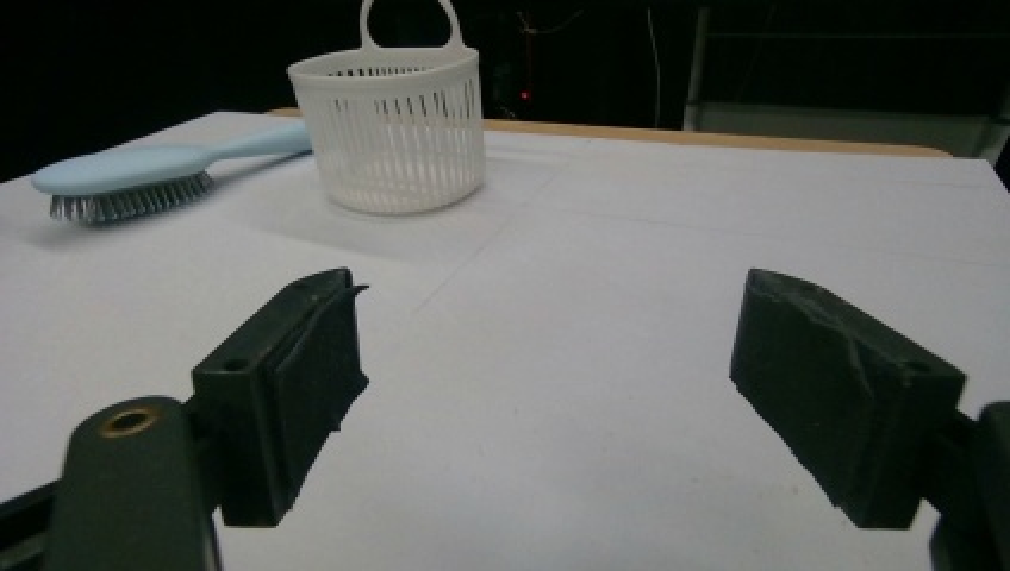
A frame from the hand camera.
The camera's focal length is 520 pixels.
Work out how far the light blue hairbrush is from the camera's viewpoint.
36.2 centimetres
